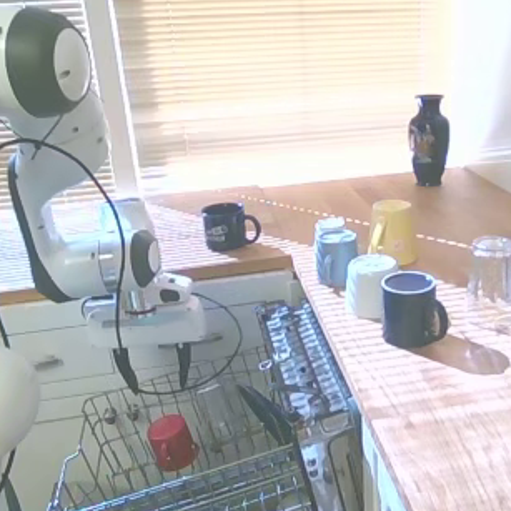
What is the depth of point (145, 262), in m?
0.968
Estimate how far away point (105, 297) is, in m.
1.105
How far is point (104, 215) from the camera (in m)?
1.022
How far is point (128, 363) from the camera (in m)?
1.141
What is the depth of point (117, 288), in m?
0.974
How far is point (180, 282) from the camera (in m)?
1.102
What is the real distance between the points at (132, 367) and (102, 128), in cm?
49.4
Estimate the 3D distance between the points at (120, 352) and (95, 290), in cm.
19.8
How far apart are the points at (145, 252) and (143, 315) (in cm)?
17.4
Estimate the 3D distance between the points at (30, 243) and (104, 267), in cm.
10.2
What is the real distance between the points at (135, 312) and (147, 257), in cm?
15.2
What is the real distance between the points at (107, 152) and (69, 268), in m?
0.211
